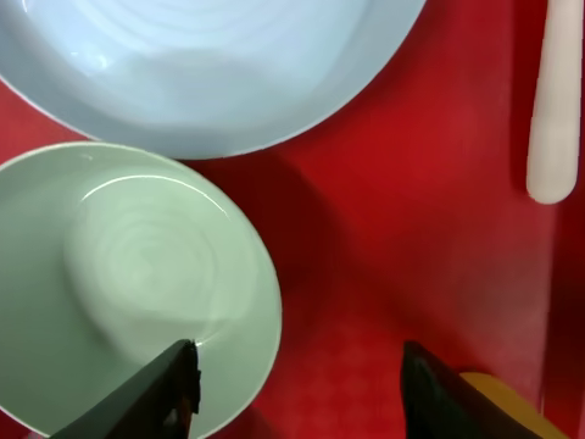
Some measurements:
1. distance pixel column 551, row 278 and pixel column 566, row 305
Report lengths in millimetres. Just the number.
14
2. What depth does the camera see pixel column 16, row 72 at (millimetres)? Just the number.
153
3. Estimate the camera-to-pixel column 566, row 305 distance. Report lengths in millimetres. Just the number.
188
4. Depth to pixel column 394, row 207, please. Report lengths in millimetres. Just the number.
182
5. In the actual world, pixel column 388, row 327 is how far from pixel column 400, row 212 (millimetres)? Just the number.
59
